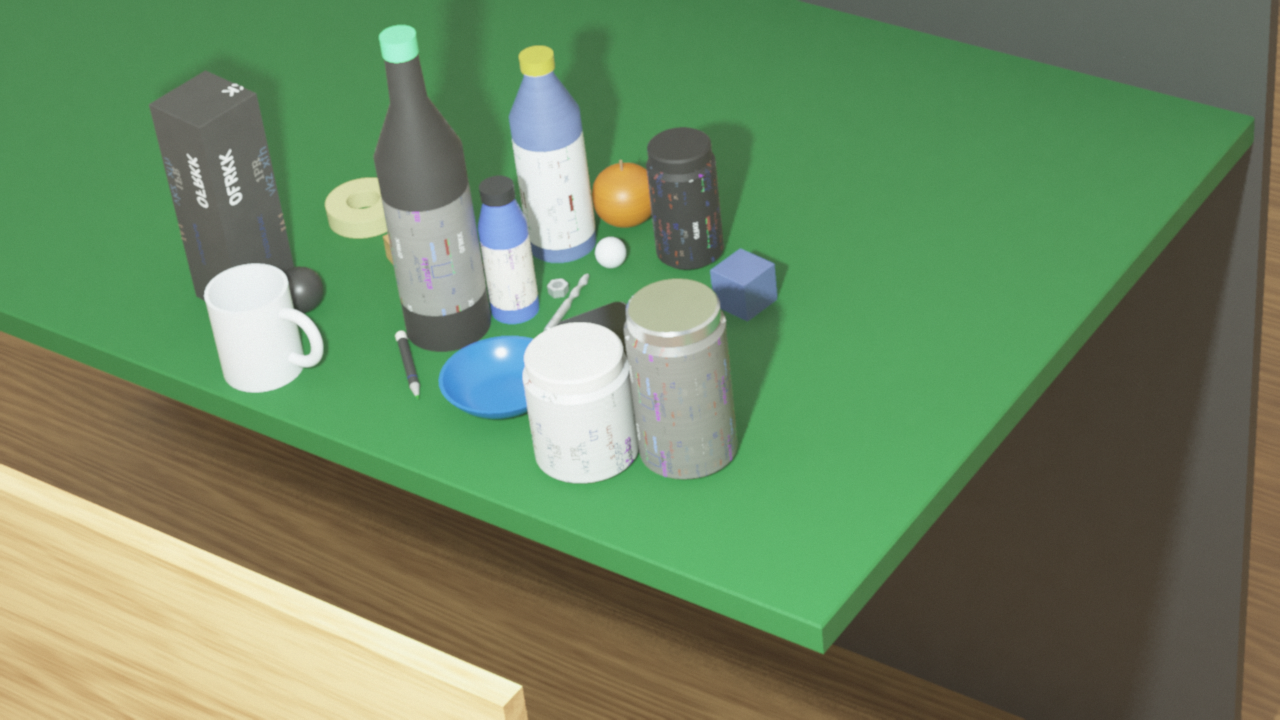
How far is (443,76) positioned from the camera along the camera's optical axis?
2.753 m

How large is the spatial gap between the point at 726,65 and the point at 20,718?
101.5cm

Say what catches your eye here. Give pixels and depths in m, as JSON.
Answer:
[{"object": "jar", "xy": [680, 379], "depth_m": 2.149}, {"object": "bowl", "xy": [488, 378], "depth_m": 2.346}]

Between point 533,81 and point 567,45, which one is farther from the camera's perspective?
point 567,45

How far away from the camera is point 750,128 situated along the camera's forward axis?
2.622 meters

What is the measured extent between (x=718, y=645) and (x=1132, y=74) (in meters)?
1.075

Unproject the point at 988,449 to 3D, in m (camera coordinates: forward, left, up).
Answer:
(2.243, -0.287, -0.074)

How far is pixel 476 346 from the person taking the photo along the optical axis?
2.349 m

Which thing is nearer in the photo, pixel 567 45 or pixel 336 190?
pixel 336 190

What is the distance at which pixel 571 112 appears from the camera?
7.877ft

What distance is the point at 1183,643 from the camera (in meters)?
3.013

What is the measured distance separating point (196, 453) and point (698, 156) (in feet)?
5.254

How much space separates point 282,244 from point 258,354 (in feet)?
0.480

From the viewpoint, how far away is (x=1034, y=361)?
7.538ft

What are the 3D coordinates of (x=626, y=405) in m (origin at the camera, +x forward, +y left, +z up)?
(2.202, 0.011, -0.037)

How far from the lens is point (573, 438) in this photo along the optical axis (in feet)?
7.194

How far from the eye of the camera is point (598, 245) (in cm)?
245.3

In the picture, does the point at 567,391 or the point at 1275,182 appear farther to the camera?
the point at 1275,182
